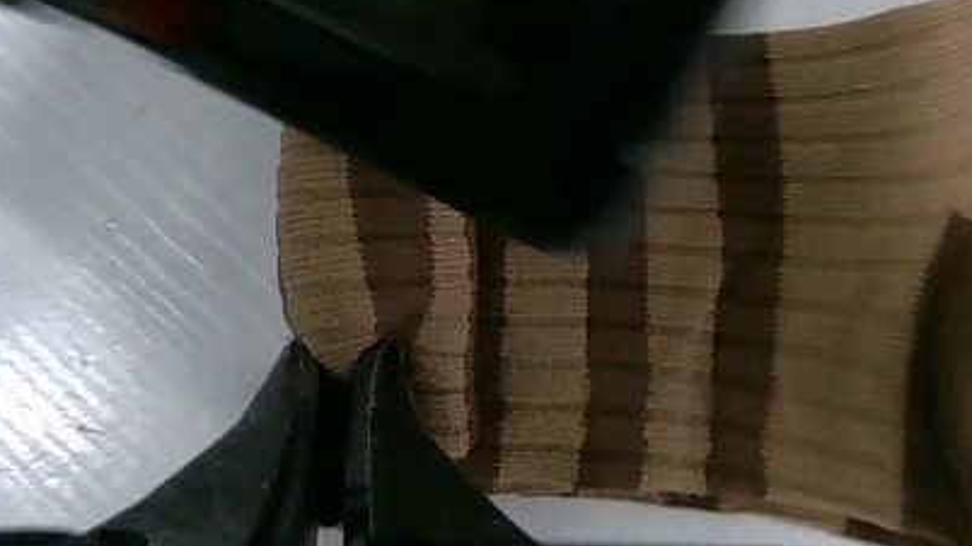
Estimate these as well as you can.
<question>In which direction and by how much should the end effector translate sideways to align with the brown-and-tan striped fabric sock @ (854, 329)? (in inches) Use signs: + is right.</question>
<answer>3.3</answer>
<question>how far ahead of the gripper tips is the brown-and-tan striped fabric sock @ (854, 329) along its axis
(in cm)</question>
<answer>0.8</answer>
